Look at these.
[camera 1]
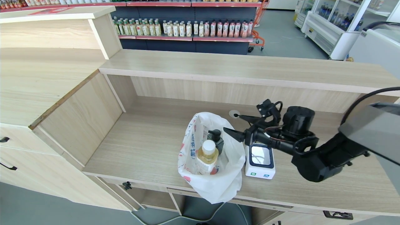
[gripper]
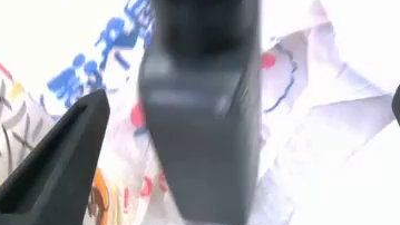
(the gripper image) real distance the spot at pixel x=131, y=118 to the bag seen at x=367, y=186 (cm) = 13.6
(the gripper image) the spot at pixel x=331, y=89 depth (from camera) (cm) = 22.2
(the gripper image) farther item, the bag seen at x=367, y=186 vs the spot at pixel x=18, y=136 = bag seen at x=367, y=186
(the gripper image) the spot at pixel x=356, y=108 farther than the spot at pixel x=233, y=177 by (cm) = 7.2
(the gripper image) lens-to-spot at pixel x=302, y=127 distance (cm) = 21.3
